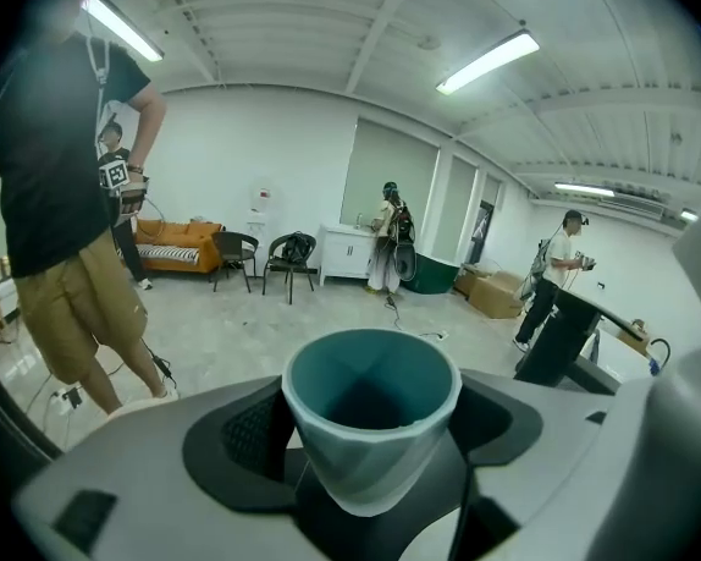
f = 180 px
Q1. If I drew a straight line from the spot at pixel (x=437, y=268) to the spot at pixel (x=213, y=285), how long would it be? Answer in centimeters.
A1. approximately 293.8 centimeters

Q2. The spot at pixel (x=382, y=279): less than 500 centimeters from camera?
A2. yes

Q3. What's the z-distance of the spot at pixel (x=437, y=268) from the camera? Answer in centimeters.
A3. approximately 254.9 centimeters

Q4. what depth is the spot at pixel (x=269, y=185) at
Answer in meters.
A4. approximately 2.137 meters

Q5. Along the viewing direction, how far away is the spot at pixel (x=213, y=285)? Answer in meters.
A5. approximately 1.843 meters

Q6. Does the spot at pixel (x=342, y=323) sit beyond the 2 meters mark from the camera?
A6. no

